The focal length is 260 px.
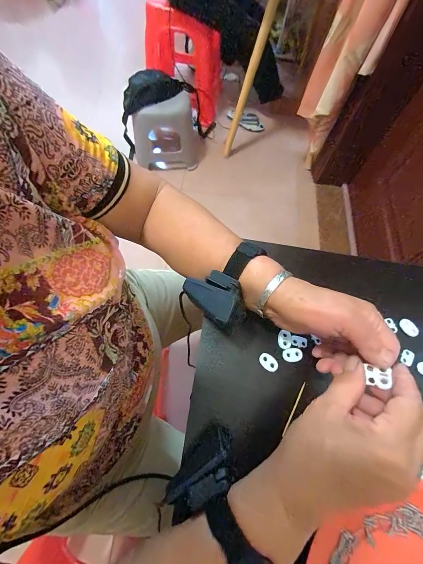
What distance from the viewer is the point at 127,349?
0.317 metres

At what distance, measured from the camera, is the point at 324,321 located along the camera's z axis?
0.227m

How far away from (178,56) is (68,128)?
175.0cm

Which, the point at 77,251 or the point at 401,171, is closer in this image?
the point at 77,251

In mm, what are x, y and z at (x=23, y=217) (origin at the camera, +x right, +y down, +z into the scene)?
(-139, -48, 194)

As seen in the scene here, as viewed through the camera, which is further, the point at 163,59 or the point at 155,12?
the point at 163,59

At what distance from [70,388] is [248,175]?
61.88 inches

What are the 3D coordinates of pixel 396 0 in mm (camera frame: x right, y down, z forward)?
(596, -906, 846)

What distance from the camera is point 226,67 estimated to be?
5.263 ft

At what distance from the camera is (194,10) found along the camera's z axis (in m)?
1.106

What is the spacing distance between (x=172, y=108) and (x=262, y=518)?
4.522 feet

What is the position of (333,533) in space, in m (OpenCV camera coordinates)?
(0.110, 0.226, 0.237)

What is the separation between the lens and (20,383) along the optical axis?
0.605ft

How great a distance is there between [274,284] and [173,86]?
124.0 cm

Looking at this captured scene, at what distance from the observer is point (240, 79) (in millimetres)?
1788

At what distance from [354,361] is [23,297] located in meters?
0.276

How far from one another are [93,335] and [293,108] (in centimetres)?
179.5

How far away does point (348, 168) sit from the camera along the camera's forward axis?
53.45 inches

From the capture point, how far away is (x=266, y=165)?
1.545 m

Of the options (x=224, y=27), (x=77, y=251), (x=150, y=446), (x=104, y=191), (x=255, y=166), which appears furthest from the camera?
(x=255, y=166)

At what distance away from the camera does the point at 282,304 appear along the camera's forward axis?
9.78 inches

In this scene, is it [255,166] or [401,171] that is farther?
[255,166]

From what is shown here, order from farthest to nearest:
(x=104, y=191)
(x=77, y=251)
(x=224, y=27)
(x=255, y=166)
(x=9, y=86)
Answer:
(x=255, y=166), (x=224, y=27), (x=104, y=191), (x=77, y=251), (x=9, y=86)
